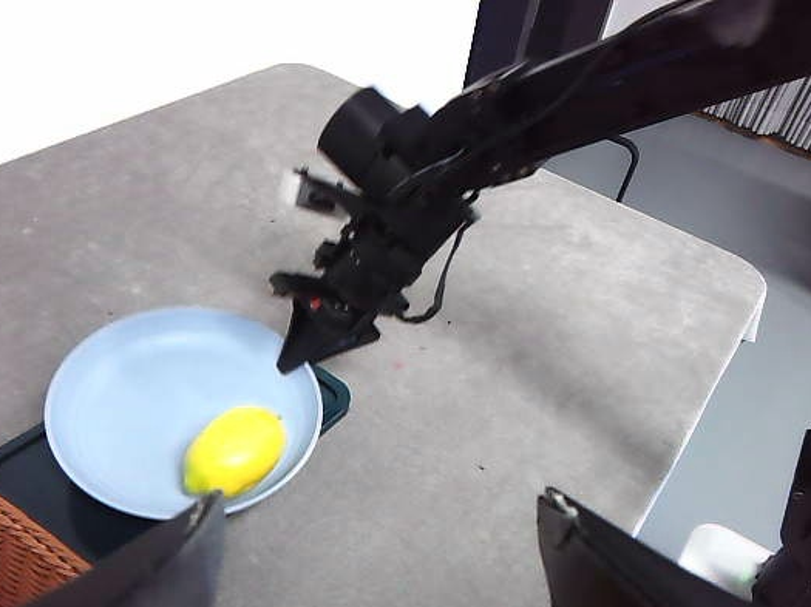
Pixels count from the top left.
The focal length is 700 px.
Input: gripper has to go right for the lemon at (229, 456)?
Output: no
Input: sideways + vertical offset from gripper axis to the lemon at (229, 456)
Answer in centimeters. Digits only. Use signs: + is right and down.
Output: [-11.1, 16.2]
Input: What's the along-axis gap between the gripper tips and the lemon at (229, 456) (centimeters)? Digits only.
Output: 33.6
